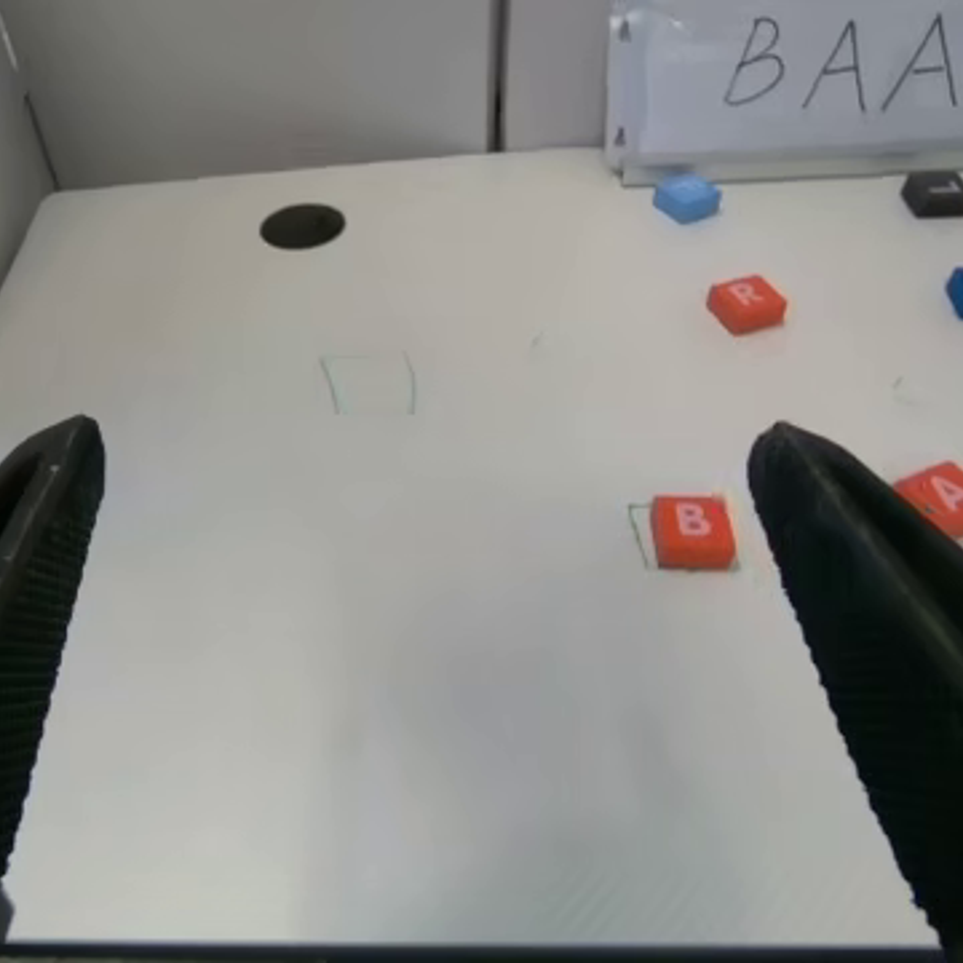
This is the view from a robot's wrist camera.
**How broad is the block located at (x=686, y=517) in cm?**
Approx. 3.3 cm

